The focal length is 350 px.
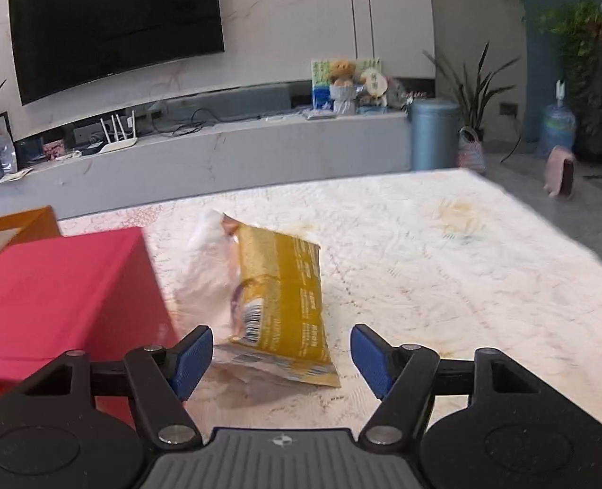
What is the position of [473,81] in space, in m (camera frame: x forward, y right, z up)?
(1.766, 1.031, 0.961)

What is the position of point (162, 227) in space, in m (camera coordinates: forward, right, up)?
(0.443, -0.182, 0.022)

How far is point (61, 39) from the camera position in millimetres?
1258

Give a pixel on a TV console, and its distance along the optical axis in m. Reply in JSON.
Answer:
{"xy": [209, 155], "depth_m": 1.575}

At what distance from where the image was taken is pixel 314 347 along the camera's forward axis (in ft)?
0.713

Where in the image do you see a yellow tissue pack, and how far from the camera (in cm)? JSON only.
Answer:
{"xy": [280, 301], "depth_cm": 21.8}

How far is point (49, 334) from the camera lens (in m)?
0.106

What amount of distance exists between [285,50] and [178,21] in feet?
1.849

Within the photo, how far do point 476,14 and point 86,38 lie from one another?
217.1 cm

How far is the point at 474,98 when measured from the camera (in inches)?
65.19

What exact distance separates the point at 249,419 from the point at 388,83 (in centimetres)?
187.7

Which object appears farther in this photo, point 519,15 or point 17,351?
point 519,15

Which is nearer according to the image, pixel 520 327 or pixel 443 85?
pixel 520 327

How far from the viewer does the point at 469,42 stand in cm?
169.2

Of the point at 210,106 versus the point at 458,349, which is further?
the point at 210,106

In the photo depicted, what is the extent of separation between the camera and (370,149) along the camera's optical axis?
1.673 metres

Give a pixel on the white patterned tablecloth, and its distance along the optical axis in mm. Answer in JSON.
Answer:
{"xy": [446, 273], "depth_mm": 313}

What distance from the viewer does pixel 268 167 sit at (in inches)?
64.93

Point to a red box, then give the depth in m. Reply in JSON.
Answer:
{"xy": [44, 296], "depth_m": 0.127}

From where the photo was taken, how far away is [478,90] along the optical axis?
1.616 metres

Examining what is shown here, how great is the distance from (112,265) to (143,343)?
1.69 inches
